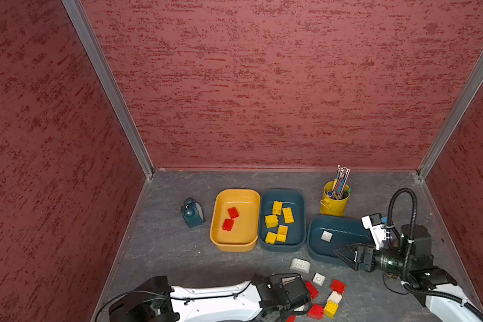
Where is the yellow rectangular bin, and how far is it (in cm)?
(235, 219), 107.9 cm
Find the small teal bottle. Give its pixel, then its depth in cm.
(193, 211), 100.6 cm
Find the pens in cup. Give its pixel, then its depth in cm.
(343, 173), 101.0 cm
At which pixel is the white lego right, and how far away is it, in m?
(335, 296), 0.885 m
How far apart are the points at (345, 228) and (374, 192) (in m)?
0.250
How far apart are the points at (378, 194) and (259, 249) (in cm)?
54.8
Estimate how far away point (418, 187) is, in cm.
122.6
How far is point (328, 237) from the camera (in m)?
1.021
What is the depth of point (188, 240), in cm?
102.2
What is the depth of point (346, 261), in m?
0.733
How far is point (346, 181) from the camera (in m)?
1.026
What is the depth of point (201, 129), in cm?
111.5
